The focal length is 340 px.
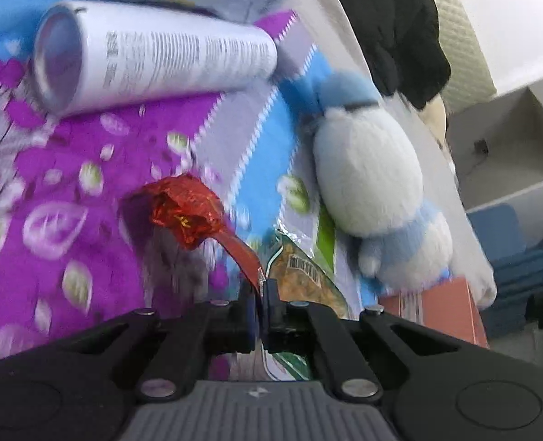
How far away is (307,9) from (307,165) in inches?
8.37

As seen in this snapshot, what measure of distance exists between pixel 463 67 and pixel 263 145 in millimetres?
1876

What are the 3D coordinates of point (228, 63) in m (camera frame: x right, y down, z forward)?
(-0.029, -0.107, 0.215)

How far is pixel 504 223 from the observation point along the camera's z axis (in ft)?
5.605

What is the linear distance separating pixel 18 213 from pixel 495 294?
1.391m

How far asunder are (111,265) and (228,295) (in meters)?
0.092

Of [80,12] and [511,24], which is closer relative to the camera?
[80,12]

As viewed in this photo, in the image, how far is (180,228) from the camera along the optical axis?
14.7cm

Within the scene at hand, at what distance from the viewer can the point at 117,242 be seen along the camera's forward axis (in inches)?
5.66

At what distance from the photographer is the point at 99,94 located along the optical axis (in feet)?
0.454

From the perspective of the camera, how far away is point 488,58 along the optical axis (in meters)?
1.572

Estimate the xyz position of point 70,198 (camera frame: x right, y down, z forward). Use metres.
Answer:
(-0.087, -0.009, 0.129)

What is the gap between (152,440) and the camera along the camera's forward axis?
0.149ft

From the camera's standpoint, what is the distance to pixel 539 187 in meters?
1.621

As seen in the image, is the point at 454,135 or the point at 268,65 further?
the point at 454,135

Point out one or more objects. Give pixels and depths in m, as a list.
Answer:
- bedspread [31, 241]: 0.111 m
- plush toy [369, 176]: 0.307 m
- red foil snack [188, 212]: 0.144 m

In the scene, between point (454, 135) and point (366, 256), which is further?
point (454, 135)

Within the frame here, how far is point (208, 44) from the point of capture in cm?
18.9
